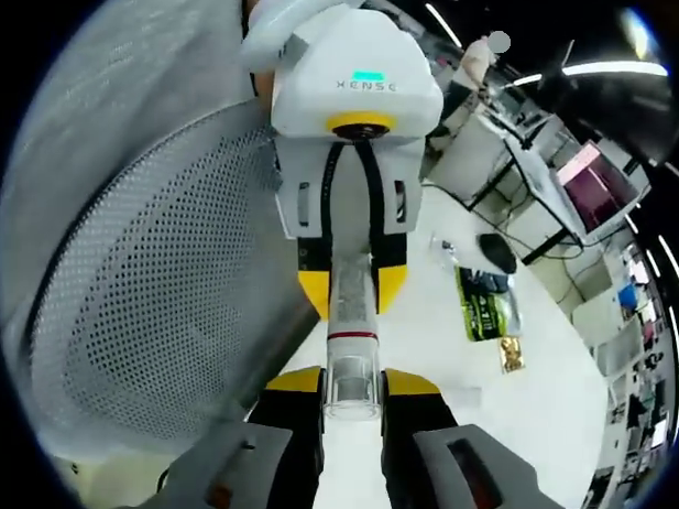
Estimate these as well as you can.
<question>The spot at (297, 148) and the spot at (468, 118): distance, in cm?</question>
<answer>166.7 cm</answer>
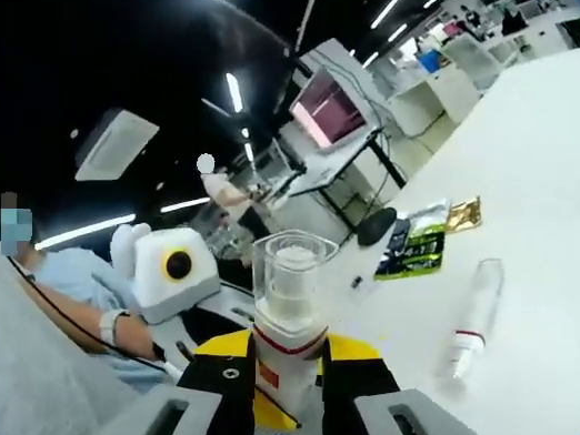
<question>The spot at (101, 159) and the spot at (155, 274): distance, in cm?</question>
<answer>267.0 cm</answer>
